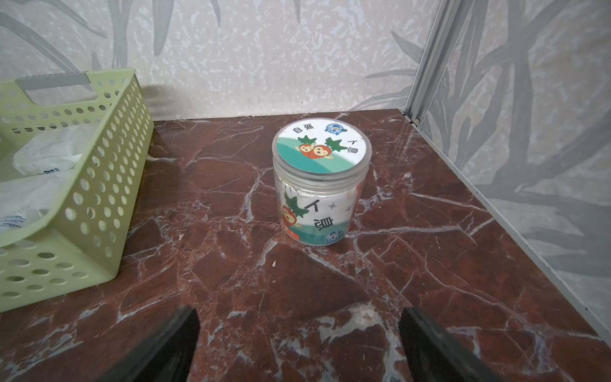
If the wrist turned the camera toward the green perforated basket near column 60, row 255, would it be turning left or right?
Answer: left
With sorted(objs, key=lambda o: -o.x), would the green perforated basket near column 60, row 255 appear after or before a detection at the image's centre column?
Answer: after
